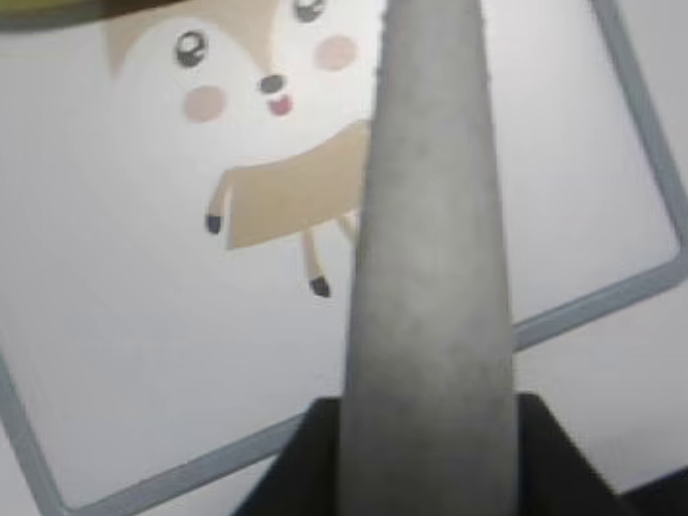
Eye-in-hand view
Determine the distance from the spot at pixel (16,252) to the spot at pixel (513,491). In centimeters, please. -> The distance of the spot at pixel (16,252) from the spot at pixel (513,491) is about 24.4 centimeters.
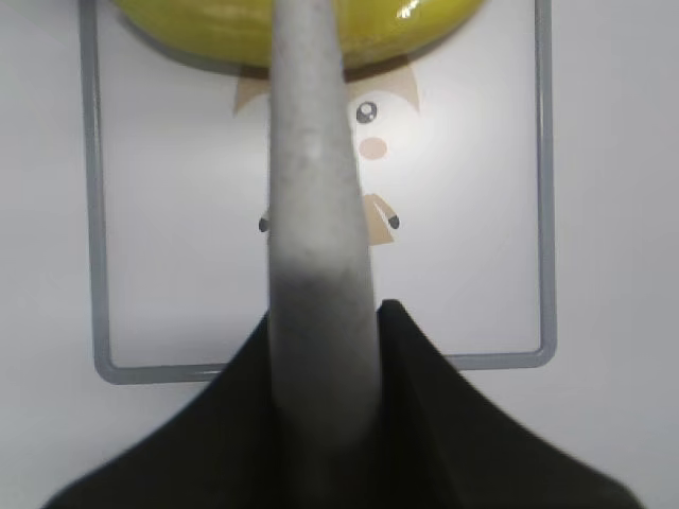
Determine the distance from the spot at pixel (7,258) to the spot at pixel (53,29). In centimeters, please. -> The distance of the spot at pixel (7,258) from the spot at pixel (53,29) is about 11.3 centimeters.
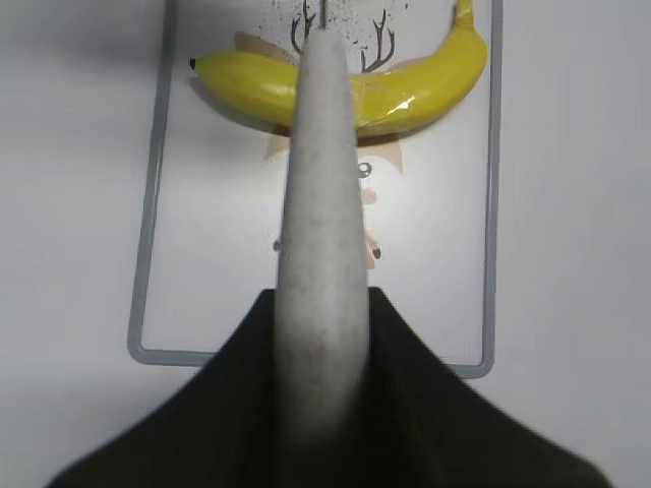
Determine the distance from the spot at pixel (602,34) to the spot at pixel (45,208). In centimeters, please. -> The distance of the spot at pixel (602,34) from the spot at pixel (45,208) is about 38.3 centimeters.
